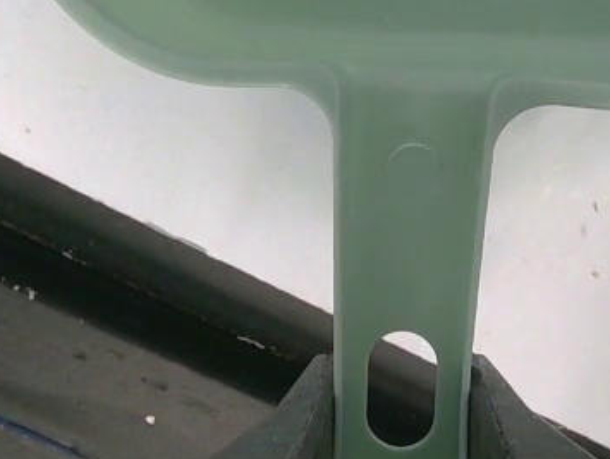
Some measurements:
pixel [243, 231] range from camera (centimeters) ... 19.2
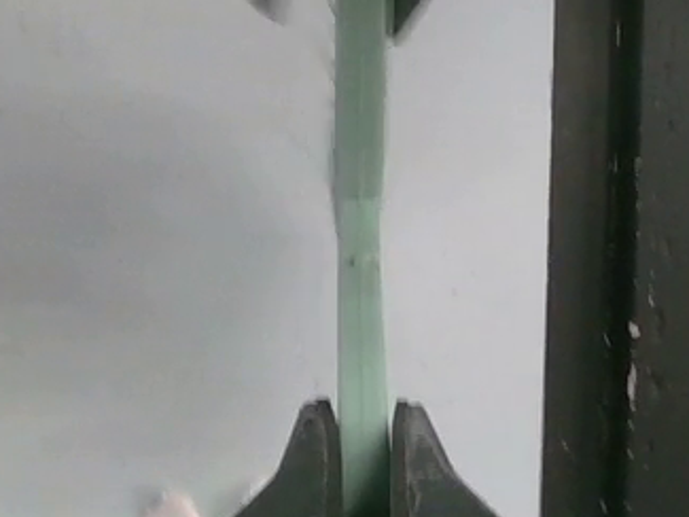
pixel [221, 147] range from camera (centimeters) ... 37.1
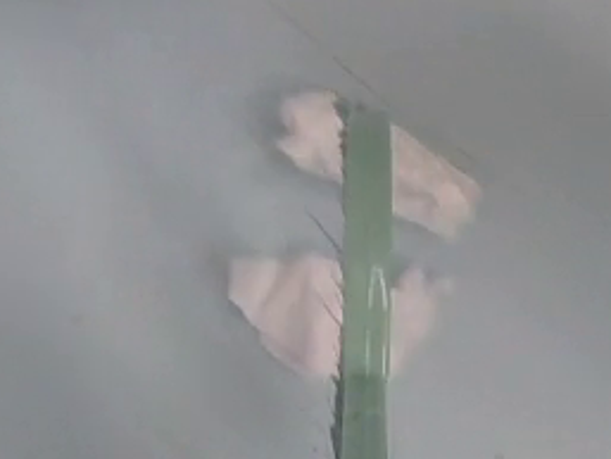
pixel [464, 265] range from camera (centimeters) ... 40.2
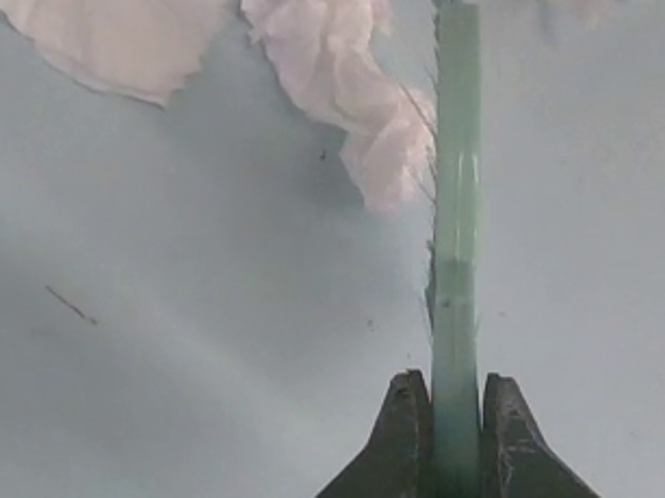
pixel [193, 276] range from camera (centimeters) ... 36.3
